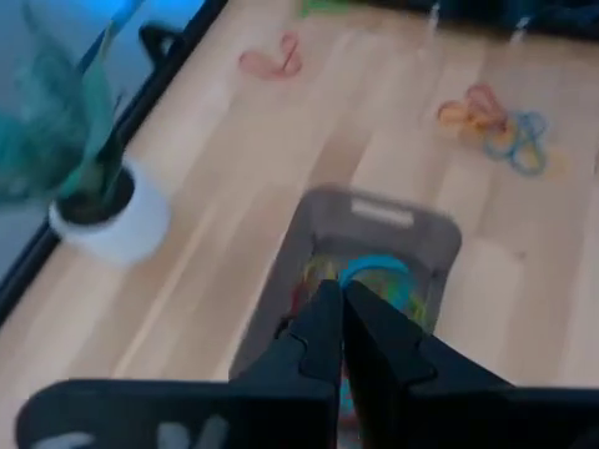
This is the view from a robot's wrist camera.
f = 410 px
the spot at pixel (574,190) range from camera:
16.5 in
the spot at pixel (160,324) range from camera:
15.9 in
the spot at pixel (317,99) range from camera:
20.2 in
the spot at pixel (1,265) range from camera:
17.3 in
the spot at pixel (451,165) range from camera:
17.7 in
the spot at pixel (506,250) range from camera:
15.7 in
